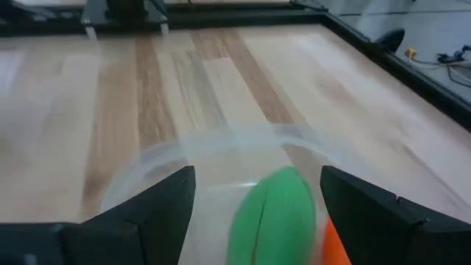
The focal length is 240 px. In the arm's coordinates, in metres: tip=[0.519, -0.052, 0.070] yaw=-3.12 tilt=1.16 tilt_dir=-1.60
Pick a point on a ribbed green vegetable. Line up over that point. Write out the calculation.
Ribbed green vegetable: at (274, 224)
Where the gripper would land: (247, 216)
Error right in the image ≈ 0.014 m
Error up in the image ≈ -0.005 m
Image right, in the arm's axes = (cos(yaw), sin(yaw)) = (cos(-3.12), sin(-3.12)) = (-1.000, -0.022)
Image up, in the arm's axes = (-sin(yaw), cos(yaw)) = (0.022, -1.000)
Move = error right × image right + error up × image up = 0.014 × (-1.000, -0.022) + (-0.005) × (0.022, -1.000) = (-0.014, 0.005) m
New position = tip + move = (0.519, -0.052) + (-0.014, 0.005) = (0.505, -0.047) m
Length of the move = √((-0.014)² + 0.005²) = 0.015 m
Lined up already (within 0.02 m)? 0.015 < 0.02, so yes
